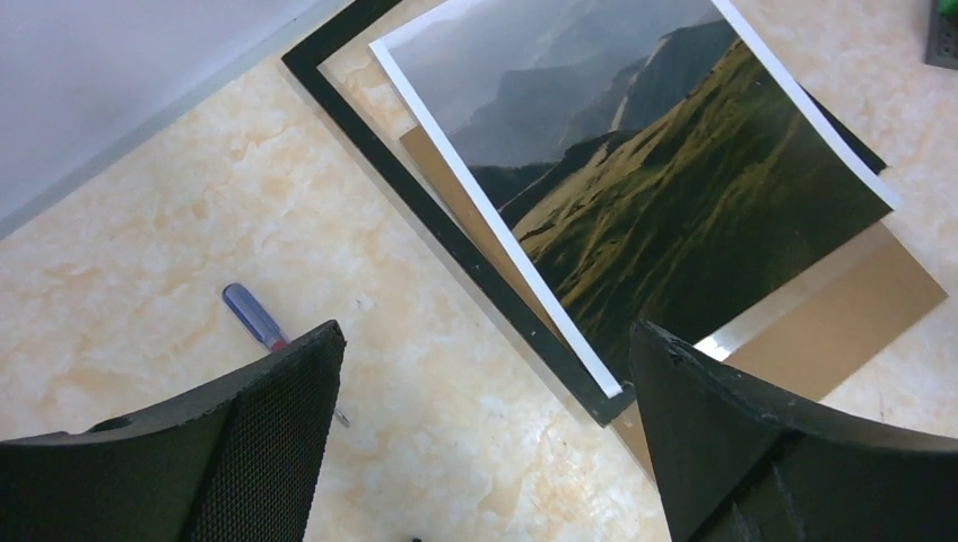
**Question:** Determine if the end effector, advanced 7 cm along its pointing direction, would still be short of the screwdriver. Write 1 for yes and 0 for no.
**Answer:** 1

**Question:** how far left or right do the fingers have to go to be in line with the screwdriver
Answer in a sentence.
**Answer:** Relative to the jaws, the side-to-side position of the screwdriver is 21.3 cm to the left.

